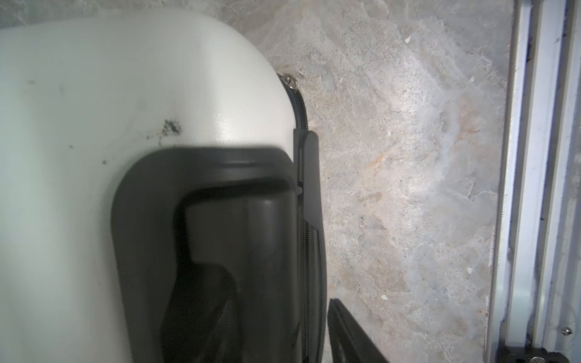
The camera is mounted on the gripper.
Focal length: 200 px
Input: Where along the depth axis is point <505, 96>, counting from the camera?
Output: Approx. 23.1 centimetres
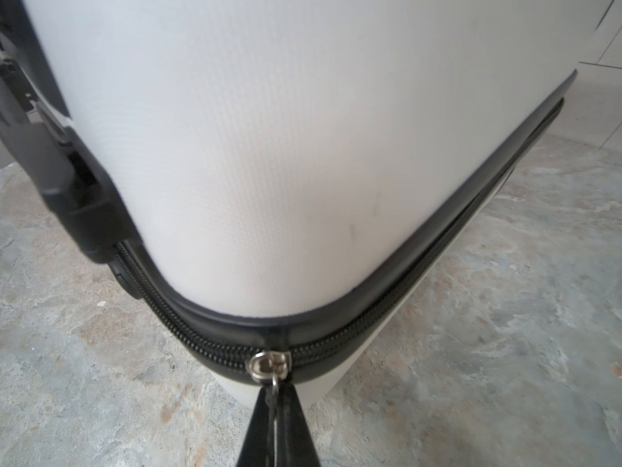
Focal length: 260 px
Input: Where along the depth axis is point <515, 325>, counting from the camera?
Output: Approx. 24.2 centimetres
